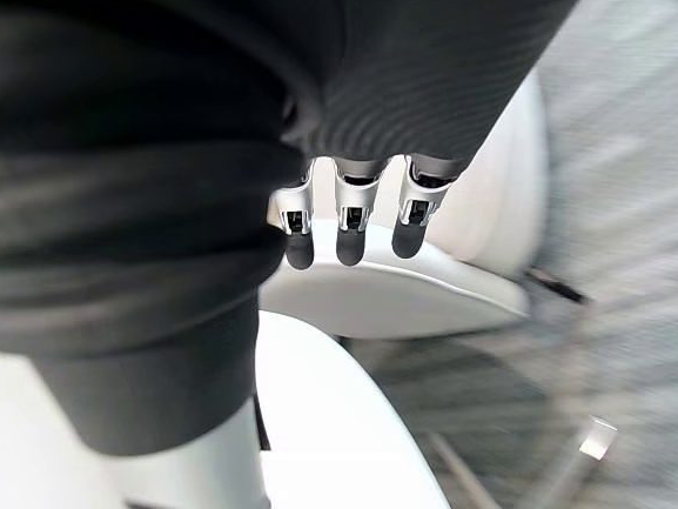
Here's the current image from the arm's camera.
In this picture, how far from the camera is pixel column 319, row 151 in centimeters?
7.6

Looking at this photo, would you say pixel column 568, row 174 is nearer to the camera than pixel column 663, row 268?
nope

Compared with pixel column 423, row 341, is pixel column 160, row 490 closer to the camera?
yep

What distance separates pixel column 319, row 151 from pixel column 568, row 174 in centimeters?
69.7

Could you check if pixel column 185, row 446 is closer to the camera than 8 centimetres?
yep

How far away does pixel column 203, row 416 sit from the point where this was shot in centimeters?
6.3

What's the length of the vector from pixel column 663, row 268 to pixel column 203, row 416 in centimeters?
66.4

